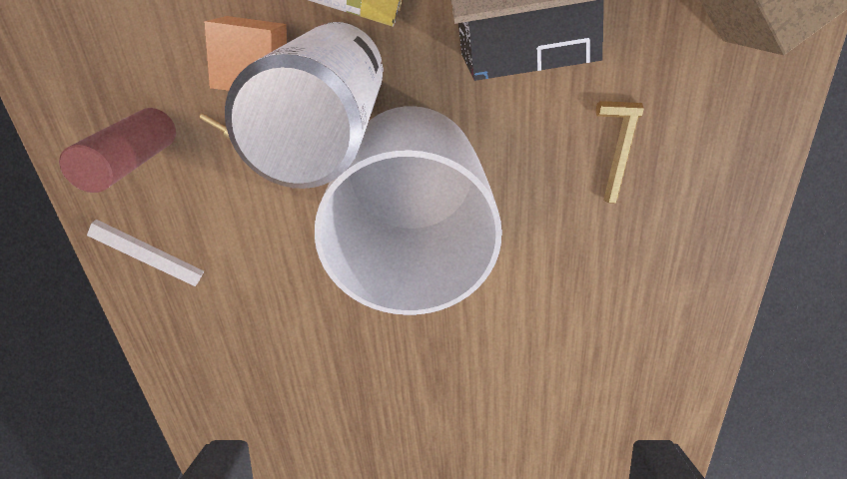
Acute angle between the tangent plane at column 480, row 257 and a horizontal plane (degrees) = 90°
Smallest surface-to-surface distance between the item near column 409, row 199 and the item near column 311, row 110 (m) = 0.006 m
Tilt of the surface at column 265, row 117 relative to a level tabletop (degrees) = 0°
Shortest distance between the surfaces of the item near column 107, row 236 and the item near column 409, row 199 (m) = 0.135 m
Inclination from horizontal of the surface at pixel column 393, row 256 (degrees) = 88°
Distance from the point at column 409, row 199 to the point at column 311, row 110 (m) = 0.160 m
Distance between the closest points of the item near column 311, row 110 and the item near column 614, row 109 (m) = 0.139 m
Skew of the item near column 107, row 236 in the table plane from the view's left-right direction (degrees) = 33°
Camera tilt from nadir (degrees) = 29°
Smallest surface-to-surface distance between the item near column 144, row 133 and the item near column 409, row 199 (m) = 0.110 m
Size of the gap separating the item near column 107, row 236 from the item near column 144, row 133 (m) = 0.076 m
